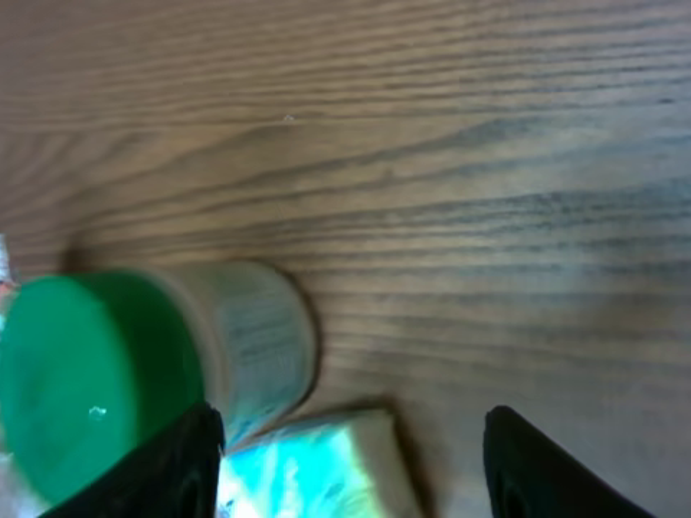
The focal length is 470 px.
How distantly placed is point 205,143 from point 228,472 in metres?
0.138

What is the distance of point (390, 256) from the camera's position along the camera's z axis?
169 millimetres

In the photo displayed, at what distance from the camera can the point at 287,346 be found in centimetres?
16.4

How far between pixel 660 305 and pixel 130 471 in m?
0.135

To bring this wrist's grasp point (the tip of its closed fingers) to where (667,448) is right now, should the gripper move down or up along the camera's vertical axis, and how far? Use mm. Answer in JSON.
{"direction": "down", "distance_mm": 19}

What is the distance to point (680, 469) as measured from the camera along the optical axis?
0.126 metres

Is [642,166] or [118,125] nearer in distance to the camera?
[642,166]

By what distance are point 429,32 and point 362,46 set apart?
0.086 ft

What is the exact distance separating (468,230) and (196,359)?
9.3 cm

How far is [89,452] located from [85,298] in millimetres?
39

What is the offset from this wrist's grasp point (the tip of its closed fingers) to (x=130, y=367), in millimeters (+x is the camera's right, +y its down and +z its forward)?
(-56, -8, 20)

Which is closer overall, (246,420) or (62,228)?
(246,420)

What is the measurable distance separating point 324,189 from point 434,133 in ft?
0.155

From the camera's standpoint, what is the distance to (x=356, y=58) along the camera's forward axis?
173mm

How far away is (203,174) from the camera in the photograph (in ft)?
0.700

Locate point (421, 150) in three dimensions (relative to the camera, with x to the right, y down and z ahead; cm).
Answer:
(2.6, -3.8, 16.2)

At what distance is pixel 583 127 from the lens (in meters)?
0.136

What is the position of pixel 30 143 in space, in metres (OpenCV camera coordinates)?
(-0.187, -0.069, 0.283)

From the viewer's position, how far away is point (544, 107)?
0.463ft

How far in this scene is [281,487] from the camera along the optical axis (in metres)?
0.160

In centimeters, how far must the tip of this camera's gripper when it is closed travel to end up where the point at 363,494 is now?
6.4

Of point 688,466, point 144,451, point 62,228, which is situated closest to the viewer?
point 144,451

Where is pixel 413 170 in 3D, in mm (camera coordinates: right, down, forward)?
(24, -31, 163)

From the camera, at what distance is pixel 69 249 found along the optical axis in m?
0.266

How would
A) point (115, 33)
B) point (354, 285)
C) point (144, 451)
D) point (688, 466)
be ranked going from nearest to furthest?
point (144, 451)
point (688, 466)
point (354, 285)
point (115, 33)

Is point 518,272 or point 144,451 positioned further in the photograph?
point 518,272

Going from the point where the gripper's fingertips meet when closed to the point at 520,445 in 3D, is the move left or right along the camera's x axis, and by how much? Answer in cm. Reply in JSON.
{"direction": "right", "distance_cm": 2.5}
